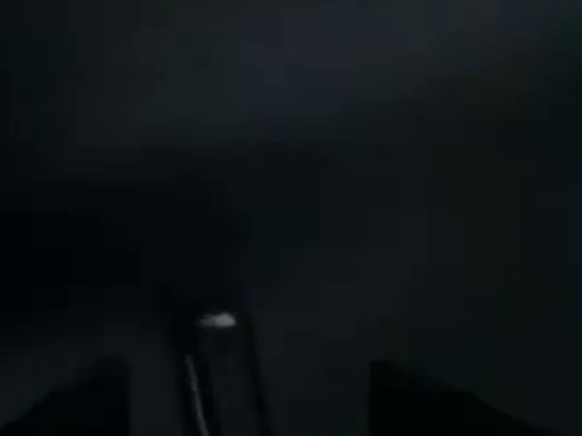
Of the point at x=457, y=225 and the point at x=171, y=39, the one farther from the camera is the point at x=457, y=225.
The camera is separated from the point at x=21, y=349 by 14 centimeters.
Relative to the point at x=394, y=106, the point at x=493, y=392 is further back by 3 centimeters.
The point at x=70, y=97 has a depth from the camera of 13 centimeters.
